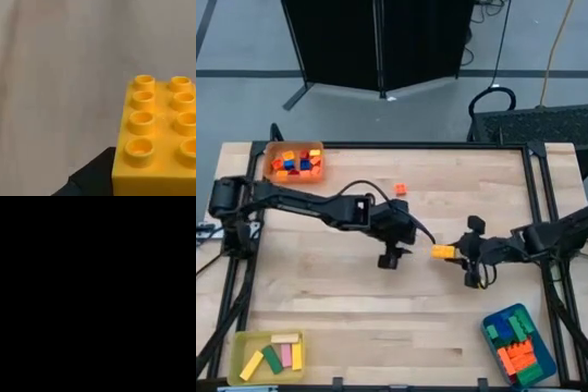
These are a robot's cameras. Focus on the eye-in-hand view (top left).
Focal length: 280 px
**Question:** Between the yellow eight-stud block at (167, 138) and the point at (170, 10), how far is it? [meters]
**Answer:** Approximately 0.231 meters

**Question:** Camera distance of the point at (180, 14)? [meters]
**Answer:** Approximately 0.282 meters

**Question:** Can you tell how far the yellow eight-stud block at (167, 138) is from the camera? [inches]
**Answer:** Approximately 3.5 inches

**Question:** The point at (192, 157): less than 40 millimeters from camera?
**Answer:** No

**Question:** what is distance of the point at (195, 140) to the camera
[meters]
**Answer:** Approximately 0.081 meters

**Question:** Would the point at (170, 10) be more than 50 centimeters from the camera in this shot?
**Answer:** No

